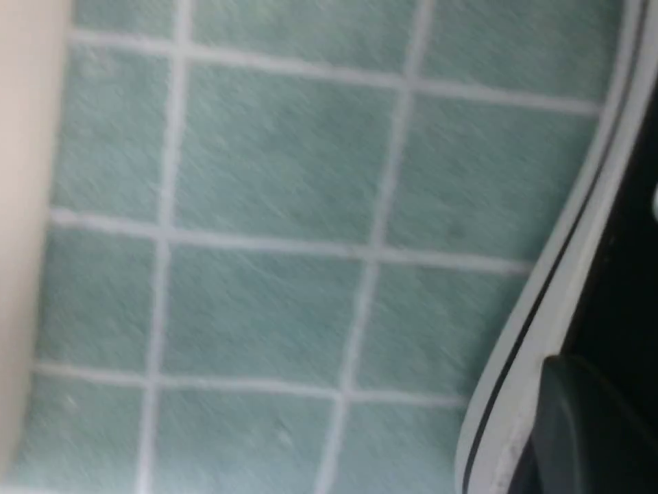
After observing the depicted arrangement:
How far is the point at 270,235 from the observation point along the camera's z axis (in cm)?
14.9

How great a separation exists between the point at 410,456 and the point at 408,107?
0.097 metres

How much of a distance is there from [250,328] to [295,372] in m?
0.017

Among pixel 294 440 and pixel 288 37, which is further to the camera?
pixel 294 440

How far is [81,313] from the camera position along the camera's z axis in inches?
6.04

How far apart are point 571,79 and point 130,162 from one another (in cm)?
10.1

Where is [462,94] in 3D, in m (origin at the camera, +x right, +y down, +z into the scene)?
(0.030, -0.034, 0.140)

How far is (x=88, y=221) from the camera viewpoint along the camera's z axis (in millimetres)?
146

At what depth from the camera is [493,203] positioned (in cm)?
15.0

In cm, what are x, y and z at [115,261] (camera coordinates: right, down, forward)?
(-5.1, 0.3, 14.9)

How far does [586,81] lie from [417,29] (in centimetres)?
4.1

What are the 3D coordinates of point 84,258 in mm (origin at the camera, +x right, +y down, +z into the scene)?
(-58, 3, 149)

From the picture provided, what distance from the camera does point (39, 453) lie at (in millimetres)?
166

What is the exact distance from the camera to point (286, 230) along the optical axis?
149 mm

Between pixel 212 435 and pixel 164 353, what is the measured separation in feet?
0.090

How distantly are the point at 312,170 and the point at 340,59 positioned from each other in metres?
0.025

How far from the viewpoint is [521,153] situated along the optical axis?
14.6 centimetres

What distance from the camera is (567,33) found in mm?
137

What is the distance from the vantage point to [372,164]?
145 mm
